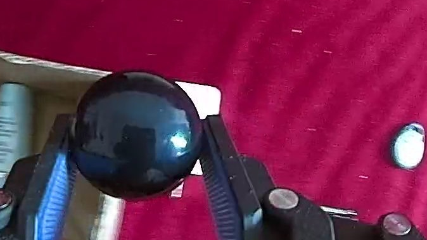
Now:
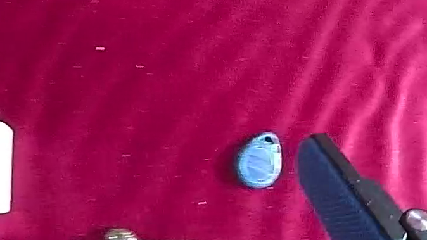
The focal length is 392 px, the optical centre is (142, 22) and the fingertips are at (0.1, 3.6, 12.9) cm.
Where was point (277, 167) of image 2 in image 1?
[420, 153]
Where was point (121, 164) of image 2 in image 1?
[308, 136]
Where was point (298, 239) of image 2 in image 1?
[422, 216]
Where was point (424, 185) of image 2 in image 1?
out of view
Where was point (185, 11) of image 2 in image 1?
[362, 9]
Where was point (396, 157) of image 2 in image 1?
out of view
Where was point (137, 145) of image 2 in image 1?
[321, 122]
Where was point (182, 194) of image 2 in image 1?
[350, 168]
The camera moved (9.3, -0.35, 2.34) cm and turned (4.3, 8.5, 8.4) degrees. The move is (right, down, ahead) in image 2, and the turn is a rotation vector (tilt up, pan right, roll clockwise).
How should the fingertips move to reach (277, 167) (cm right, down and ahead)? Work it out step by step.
Same point in image 1: (420, 153)
Lens distortion: too large to triangulate
Depth by eye ≈ 20.7 cm
Right of the camera ≈ 7.8 cm
Down from the camera ≈ 8.4 cm
Offset = (right, down, depth) - fingertips = (7.8, 8.4, 20.7) - (0.1, 3.6, 12.9) = (7.7, 4.8, 7.8) cm
Between the fingers? no
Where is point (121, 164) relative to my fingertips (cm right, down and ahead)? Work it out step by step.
Same point in image 1: (308, 136)
Lens distortion: too large to triangulate
Depth by eye ≈ 21.1 cm
Right of the camera ≈ -1.2 cm
Down from the camera ≈ 8.0 cm
Offset = (right, down, depth) - fingertips = (-1.2, 8.0, 21.1) - (0.1, 3.6, 12.9) = (-1.3, 4.4, 8.2) cm
Between the fingers? no
